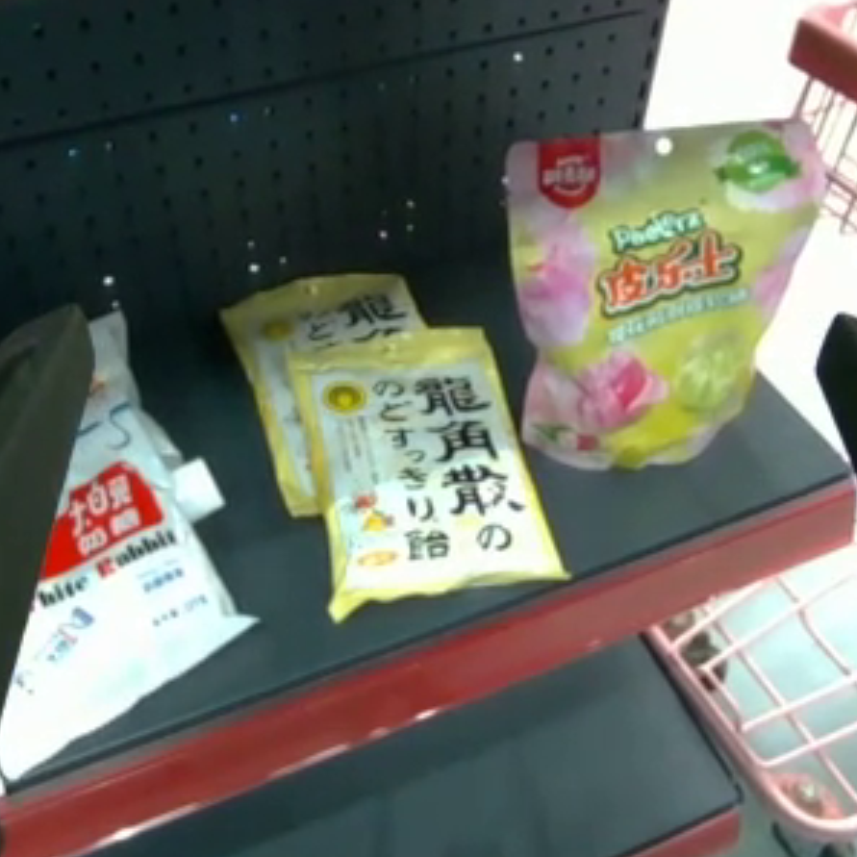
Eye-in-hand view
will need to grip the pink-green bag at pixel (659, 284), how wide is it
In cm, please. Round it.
16 centimetres
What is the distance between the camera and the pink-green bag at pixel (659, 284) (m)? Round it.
0.52 metres
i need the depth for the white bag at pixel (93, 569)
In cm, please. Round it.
50 centimetres
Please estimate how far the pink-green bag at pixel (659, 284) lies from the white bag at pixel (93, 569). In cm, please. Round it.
34 centimetres
